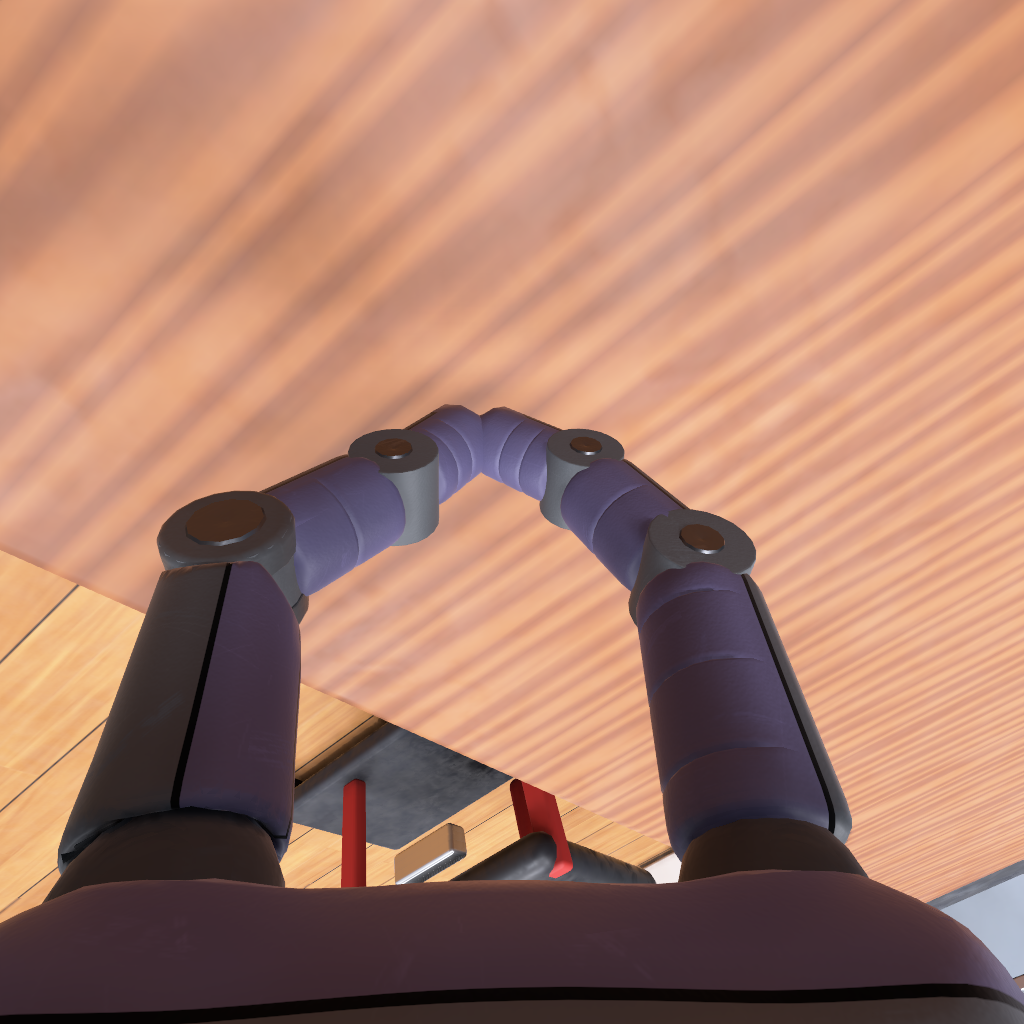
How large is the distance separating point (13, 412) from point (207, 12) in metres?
0.11

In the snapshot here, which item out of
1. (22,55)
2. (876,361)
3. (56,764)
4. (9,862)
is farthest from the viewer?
(9,862)

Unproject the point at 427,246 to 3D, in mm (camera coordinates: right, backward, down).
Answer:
(-22, -149, -69)

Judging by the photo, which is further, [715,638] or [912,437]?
[912,437]

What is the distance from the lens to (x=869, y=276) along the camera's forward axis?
181 millimetres

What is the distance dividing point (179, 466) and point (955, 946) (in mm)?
190

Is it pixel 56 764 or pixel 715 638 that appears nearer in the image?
pixel 715 638

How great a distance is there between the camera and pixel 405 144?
0.14 metres

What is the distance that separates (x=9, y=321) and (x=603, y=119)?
0.503 feet

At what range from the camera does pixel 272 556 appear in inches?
3.34

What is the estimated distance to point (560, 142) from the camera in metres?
0.14

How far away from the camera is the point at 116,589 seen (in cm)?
19.3

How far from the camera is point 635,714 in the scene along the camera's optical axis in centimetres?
31.0

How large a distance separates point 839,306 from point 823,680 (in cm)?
23.1

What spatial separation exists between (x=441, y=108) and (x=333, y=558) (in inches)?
4.26

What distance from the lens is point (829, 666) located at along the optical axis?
322 mm

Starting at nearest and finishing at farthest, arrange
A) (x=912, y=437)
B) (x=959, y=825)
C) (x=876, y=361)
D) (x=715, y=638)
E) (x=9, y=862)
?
(x=715, y=638) < (x=876, y=361) < (x=912, y=437) < (x=959, y=825) < (x=9, y=862)

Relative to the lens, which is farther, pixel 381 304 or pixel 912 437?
pixel 912 437

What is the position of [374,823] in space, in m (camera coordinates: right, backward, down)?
(-0.384, -1.600, 0.870)

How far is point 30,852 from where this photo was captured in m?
1.52

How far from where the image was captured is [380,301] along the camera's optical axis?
155mm

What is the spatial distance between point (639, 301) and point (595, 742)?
0.795ft

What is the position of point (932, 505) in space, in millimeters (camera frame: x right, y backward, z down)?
(187, -255, -3)
